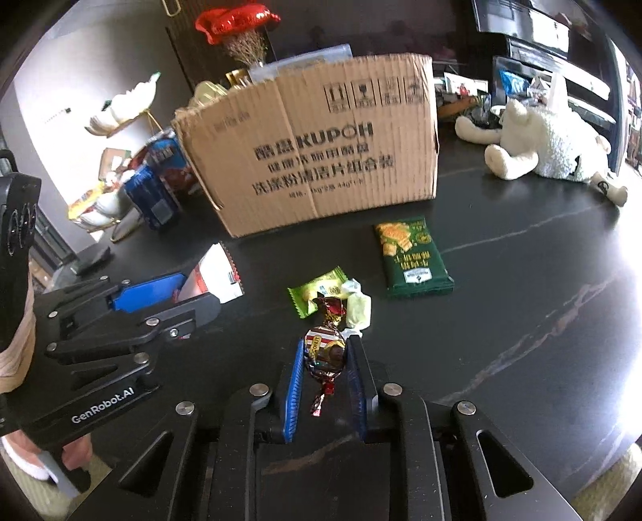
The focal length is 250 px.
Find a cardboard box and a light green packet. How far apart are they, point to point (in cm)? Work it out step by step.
Cardboard box: at (324, 140), depth ~ 18.6 cm
Light green packet: at (326, 284), depth ~ 19.5 cm
Difference in the image plane ~ 12.1 cm
Depth difference = 19.5 - 18.6 = 0.9 cm
Straight-line distance = sqrt(difference in the image plane**2 + depth difference**2) = sqrt(12.1**2 + 0.9**2) = 12.1 cm
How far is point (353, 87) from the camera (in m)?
0.150
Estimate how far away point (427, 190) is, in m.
0.229
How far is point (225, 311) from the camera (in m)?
0.213
